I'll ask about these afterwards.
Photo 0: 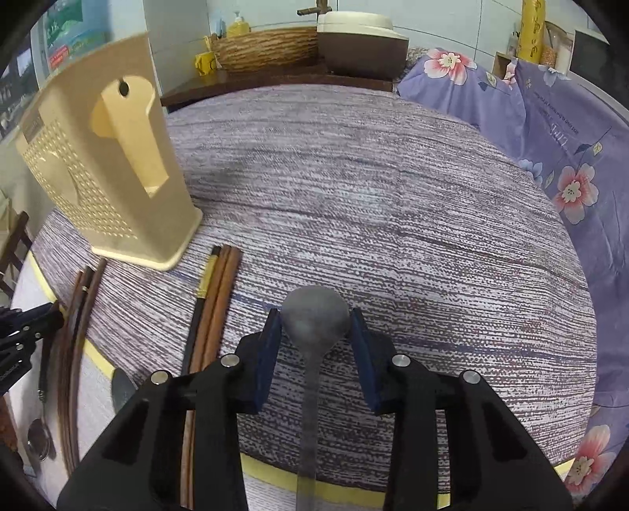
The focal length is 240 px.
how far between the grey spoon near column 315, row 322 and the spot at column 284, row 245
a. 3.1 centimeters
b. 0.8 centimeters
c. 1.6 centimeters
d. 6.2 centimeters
d
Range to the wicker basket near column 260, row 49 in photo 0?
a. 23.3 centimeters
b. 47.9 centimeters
b
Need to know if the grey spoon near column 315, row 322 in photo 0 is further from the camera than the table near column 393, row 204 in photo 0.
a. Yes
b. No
b
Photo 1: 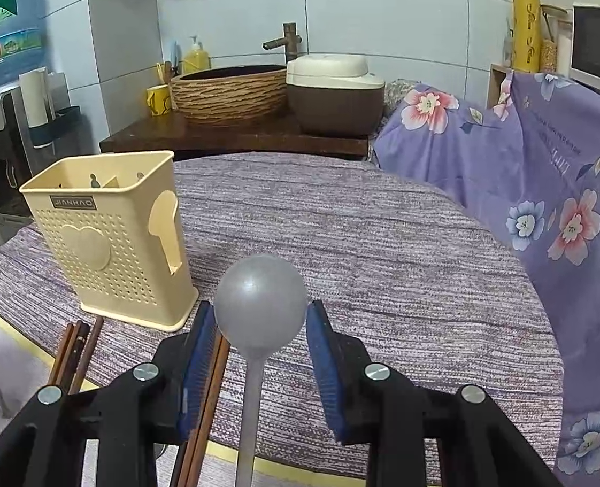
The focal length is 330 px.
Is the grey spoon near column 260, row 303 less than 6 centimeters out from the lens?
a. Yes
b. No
b
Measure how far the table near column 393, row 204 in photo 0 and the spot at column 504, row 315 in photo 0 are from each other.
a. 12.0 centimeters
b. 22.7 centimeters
a
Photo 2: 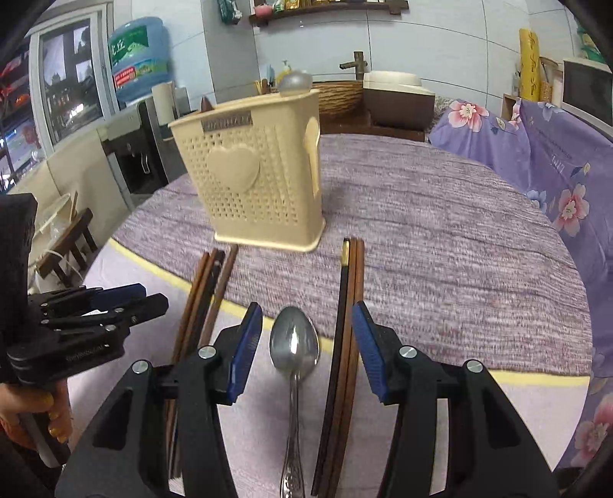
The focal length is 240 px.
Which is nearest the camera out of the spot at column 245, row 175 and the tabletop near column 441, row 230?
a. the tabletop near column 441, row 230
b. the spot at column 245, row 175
b
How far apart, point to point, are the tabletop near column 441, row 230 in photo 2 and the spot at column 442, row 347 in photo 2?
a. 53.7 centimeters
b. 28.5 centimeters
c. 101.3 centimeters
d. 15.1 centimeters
d
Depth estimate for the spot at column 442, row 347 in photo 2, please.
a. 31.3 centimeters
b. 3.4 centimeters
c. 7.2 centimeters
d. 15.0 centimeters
d
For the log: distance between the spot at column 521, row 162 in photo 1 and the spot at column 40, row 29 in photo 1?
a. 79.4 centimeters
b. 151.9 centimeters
b
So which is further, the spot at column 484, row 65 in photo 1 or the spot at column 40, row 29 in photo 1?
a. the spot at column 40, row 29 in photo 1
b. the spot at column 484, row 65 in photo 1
b
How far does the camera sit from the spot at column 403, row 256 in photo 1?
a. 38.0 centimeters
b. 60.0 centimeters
a
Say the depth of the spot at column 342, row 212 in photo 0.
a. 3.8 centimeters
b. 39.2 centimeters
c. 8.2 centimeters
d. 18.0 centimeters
d
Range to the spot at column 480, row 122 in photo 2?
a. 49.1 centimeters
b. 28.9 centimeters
a
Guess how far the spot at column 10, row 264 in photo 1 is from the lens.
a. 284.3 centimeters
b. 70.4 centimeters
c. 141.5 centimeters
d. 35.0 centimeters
d
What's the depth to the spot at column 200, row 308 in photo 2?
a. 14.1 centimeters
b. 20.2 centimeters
b
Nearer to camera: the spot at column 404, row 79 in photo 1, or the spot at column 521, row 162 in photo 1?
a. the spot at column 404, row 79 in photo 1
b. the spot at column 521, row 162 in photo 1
b
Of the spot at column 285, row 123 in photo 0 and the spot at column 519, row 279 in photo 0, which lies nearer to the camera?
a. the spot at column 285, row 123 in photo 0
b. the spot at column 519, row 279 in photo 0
b
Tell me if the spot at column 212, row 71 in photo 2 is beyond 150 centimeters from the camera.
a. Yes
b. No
b
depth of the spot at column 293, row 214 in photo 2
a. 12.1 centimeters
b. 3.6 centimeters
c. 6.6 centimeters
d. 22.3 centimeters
d
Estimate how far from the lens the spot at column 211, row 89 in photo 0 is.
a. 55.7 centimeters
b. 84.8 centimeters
a
